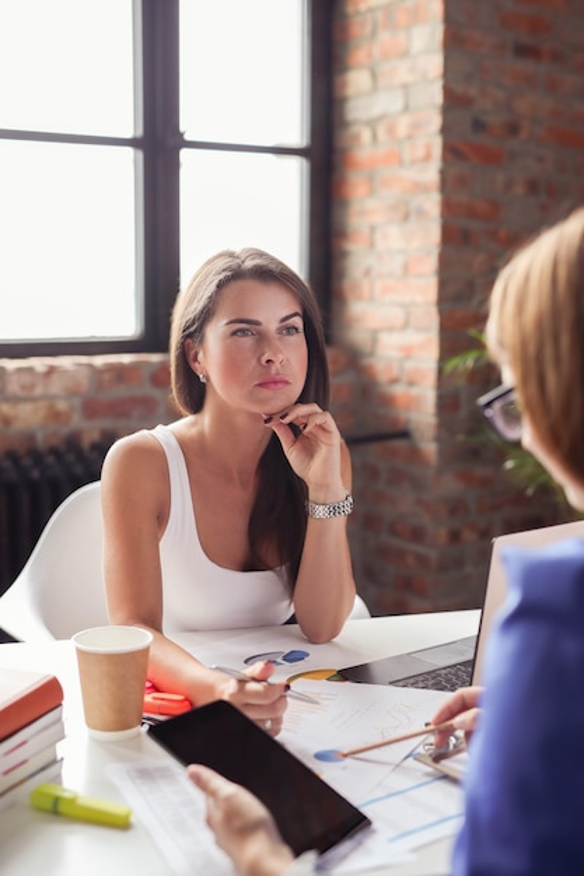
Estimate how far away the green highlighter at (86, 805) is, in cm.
93.1
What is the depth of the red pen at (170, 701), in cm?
119.0
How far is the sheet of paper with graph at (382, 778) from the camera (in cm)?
103.7
